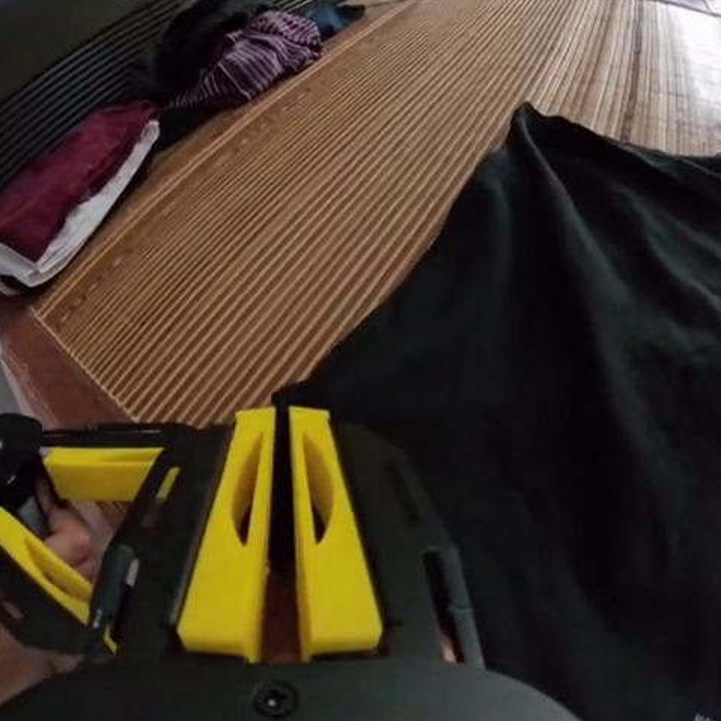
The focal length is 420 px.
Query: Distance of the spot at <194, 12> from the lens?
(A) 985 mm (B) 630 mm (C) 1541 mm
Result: A
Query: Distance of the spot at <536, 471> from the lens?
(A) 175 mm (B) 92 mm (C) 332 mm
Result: C
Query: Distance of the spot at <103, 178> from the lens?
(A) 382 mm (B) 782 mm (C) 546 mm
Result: B
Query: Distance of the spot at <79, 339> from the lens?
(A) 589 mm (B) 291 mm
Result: A
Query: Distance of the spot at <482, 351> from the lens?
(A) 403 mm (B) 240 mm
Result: A
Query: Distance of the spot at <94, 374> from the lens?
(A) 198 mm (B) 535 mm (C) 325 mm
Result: B
